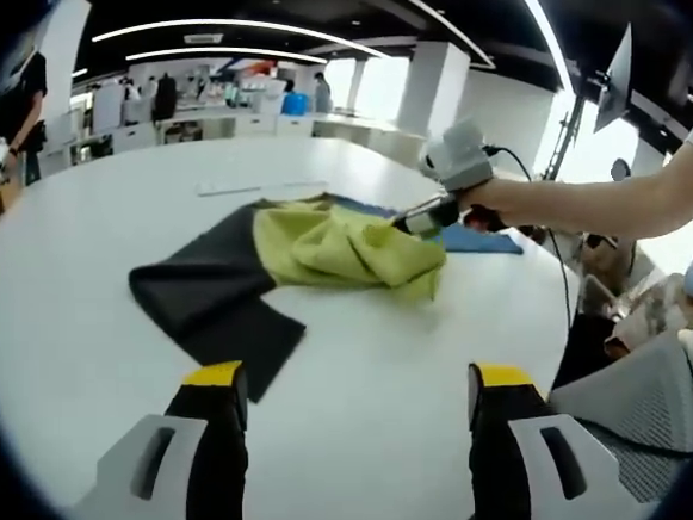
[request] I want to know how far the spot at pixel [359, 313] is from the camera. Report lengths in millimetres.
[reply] 261
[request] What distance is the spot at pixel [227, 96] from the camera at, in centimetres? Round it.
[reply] 406
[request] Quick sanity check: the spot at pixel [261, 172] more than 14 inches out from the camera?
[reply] yes
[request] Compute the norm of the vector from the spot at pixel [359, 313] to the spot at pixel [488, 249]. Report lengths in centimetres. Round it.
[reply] 34
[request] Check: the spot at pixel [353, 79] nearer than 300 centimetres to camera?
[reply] no
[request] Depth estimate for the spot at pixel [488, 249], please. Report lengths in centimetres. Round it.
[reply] 45
